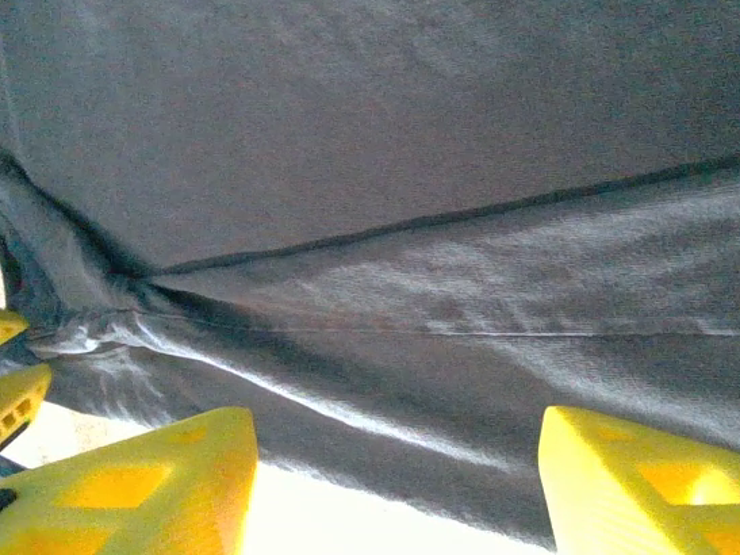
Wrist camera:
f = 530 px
Query: How much does the wrist need to advance for the fingertips to be even with the grey cloth seen at column 394, row 182?
Result: 126 mm.
